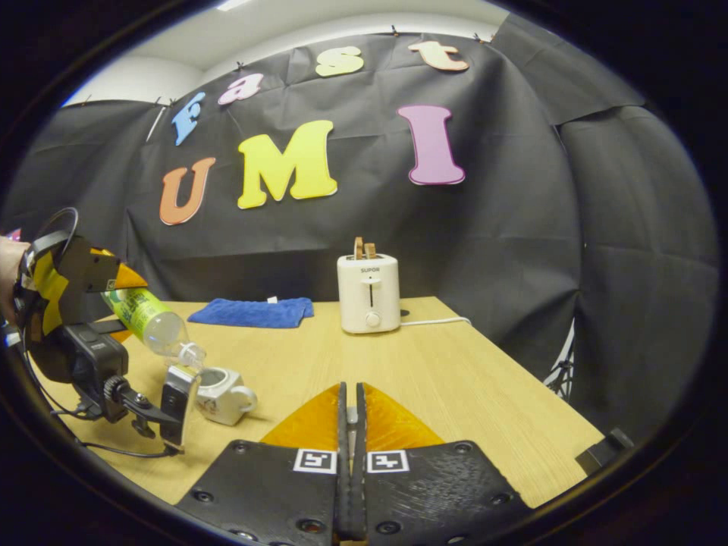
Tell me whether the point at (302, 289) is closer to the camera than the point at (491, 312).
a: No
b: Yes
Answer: a
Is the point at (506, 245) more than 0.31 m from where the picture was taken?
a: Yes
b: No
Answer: a
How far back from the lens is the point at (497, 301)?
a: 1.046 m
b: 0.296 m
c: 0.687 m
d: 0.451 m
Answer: c
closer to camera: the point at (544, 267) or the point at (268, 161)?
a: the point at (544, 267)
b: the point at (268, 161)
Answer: a
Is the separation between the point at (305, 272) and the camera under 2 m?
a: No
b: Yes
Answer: b
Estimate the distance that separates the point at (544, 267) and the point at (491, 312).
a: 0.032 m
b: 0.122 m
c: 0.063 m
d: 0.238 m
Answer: d
